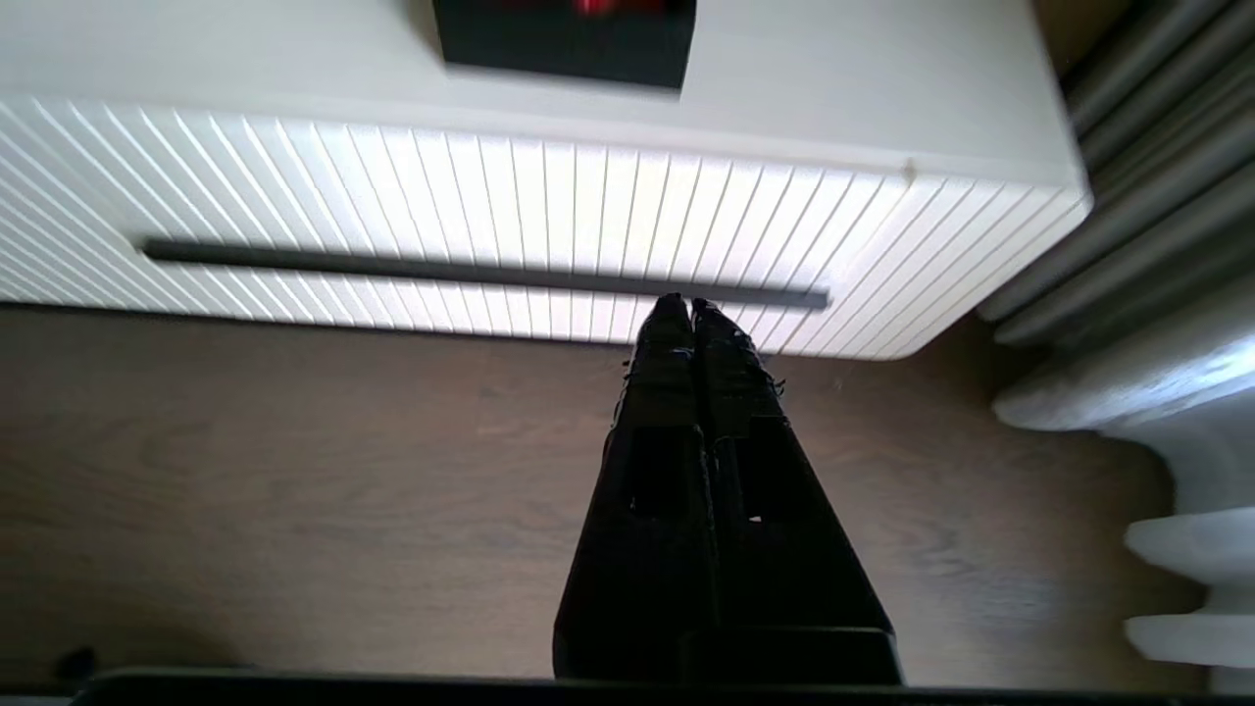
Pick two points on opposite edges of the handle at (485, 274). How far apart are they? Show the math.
Actual size ≈ 57.7 cm
Edge pixels: (139, 247), (829, 302)
Size in pixels = sqrt((829 - 139)^2 + (302 - 247)^2) = 692 px
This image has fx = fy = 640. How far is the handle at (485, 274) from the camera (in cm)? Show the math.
Distance = focal length * actual size / size in pixels = 640 * 57.7 / 692 = 53.4 cm
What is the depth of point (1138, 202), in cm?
64.9
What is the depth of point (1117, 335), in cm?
74.1
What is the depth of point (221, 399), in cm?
76.4
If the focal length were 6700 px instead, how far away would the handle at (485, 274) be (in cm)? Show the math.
Distance = focal length * actual size / size in pixels = 6700 * 57.7 / 692 = 558.7 cm
